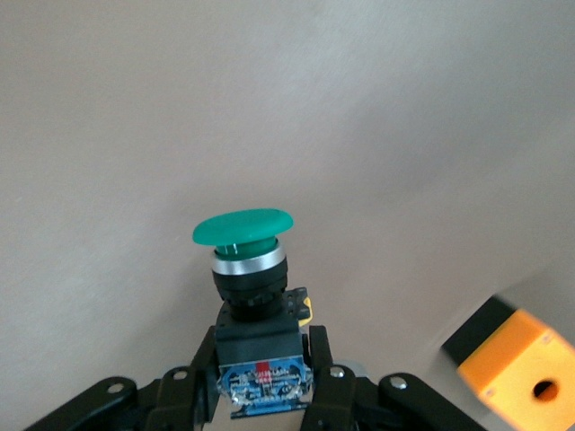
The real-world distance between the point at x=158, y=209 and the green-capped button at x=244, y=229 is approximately 18 cm.
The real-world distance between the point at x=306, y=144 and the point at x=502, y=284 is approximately 22 cm.
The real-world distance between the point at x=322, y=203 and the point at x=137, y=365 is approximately 22 cm.
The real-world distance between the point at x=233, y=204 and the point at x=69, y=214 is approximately 13 cm.
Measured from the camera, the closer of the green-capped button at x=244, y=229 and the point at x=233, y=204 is the green-capped button at x=244, y=229.
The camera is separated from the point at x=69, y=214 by 28 cm.
